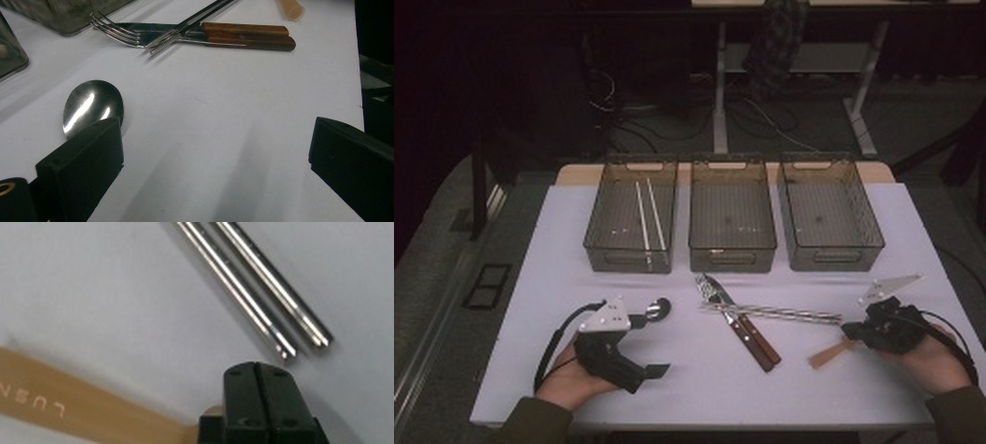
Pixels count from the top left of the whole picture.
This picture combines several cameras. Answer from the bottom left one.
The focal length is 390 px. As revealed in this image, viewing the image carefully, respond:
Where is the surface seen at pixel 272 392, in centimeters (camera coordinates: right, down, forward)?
(1.7, 1.3, 8.4)

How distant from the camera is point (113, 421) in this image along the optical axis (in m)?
0.111

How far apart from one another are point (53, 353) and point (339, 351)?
0.090 metres

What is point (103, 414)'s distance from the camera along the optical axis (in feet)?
0.365

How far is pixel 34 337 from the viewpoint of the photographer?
0.126 meters

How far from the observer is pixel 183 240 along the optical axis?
13.5 centimetres

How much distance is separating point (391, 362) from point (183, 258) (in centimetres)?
7.4

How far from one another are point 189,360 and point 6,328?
60 mm

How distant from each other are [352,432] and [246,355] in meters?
0.039

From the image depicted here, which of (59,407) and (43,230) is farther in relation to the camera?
(43,230)

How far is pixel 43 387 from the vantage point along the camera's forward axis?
11.2 cm

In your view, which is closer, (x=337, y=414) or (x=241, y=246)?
(x=337, y=414)

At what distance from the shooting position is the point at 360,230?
5.26 inches

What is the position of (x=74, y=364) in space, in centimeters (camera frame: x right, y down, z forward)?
(-3.8, 1.0, 12.2)

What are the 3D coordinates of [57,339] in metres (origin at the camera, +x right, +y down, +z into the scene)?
(-0.044, 0.002, 0.125)

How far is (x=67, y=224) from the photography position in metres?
0.140

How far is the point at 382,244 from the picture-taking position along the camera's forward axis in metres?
0.131

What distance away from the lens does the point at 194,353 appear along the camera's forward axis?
121 mm

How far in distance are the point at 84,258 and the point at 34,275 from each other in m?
0.017

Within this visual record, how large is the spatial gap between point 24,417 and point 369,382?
0.103 m
